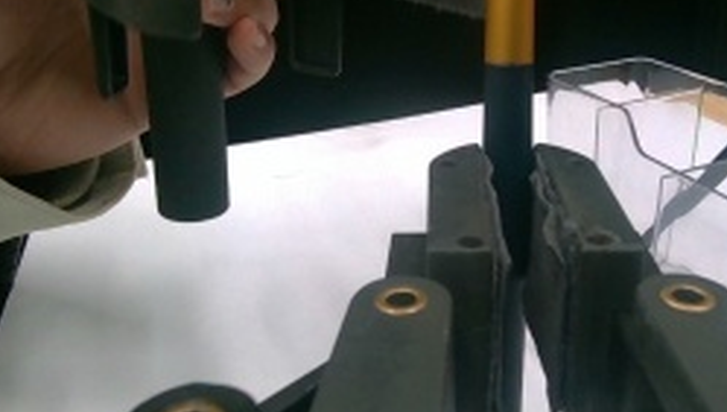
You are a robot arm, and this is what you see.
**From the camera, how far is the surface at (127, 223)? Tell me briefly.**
The surface at (127, 223) is at a depth of 16 inches.

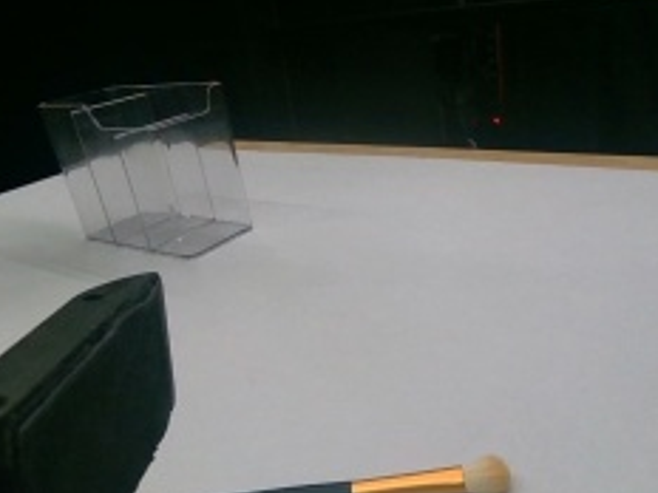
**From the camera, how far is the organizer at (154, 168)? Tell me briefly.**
The organizer at (154, 168) is at a depth of 15 inches.

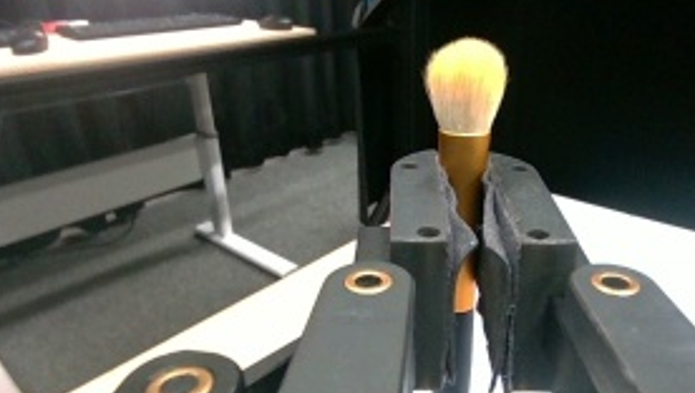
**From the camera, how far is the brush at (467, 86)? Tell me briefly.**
The brush at (467, 86) is at a depth of 4 inches.

